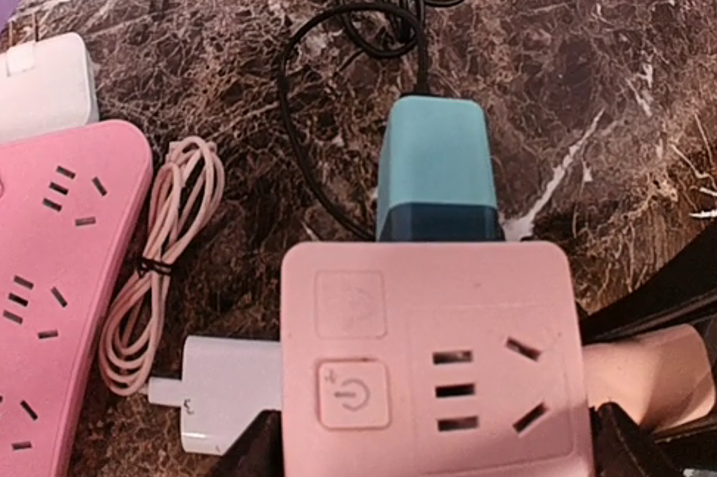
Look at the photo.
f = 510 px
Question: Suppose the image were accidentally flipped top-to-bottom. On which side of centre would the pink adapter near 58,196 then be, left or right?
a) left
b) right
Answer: a

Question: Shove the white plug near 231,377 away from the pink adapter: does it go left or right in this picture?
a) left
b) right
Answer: b

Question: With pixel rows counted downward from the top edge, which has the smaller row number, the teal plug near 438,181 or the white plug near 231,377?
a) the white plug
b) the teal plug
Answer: b

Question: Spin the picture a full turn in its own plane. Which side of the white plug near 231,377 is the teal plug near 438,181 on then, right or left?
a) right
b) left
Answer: a

